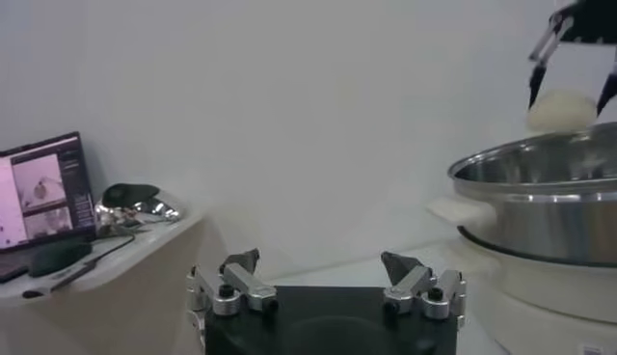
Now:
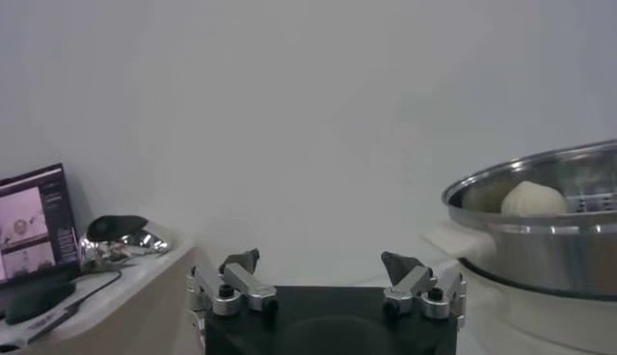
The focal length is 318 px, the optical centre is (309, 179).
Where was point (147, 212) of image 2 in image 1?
[160, 183]
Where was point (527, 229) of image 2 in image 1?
[530, 198]
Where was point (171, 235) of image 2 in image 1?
[182, 205]
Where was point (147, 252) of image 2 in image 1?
[158, 219]
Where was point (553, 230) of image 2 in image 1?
[555, 198]
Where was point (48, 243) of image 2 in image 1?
[66, 208]
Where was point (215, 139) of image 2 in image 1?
[227, 112]
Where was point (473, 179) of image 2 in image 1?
[481, 157]
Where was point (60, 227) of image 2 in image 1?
[77, 193]
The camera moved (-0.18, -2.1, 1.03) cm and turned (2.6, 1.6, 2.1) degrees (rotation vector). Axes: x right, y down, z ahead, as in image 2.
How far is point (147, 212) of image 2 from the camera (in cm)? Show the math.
Match in image 1: (160, 183)
Lens distortion: small
Corrected for the turn = (160, 183) rotated by (-2.6, -1.6, -2.1) degrees = (149, 203)
Disparity in y = 203 - 212 = -9 px, too small to triangulate
Estimated depth ≈ 71.5 cm
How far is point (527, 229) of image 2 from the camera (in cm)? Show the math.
Match in image 1: (530, 198)
Lens distortion: small
Corrected for the turn = (530, 198) rotated by (-2.6, -1.6, -2.1) degrees = (519, 204)
Disparity in y = 204 - 229 = -25 px
Pixels from centre = 204 - 179 = 25 px
Depth = (focal length * move down - pixels from centre * move ahead) / disparity = (318 * (-2.1) - 25 * 1.03) / (-25) = (-667.8 - 25.75) / (-25) = -693.55 / (-25) = 27.7 cm
